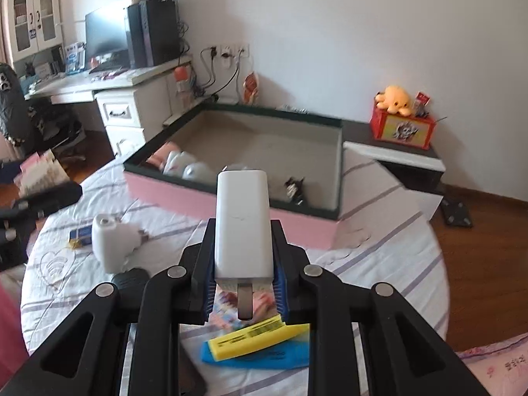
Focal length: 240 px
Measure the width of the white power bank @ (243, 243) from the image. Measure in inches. 0.8 in
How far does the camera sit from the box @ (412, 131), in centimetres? 97.8 cm
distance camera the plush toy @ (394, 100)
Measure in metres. 0.952 m
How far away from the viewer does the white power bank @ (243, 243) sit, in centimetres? 8.6 cm
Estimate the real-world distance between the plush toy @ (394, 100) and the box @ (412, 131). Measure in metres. 0.191 m
